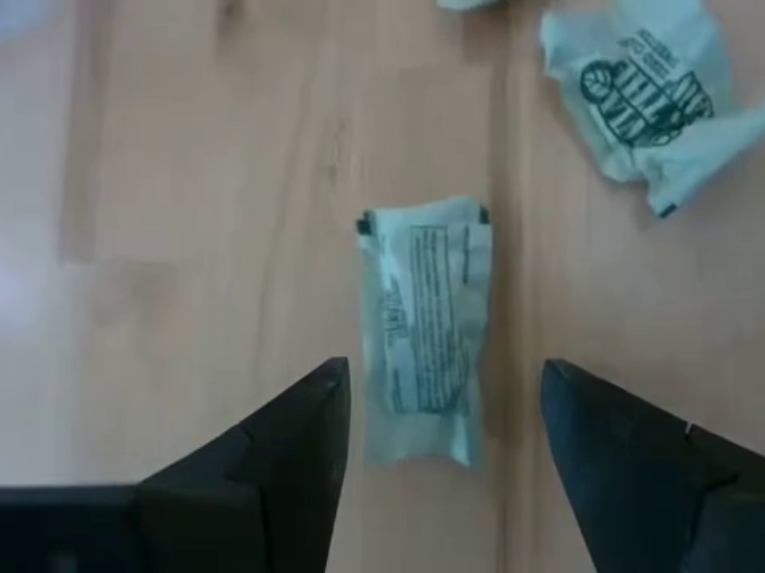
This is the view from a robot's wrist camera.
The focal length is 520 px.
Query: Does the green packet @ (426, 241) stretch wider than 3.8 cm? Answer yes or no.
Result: no
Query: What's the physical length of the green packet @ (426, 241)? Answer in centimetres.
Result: 5.4 cm
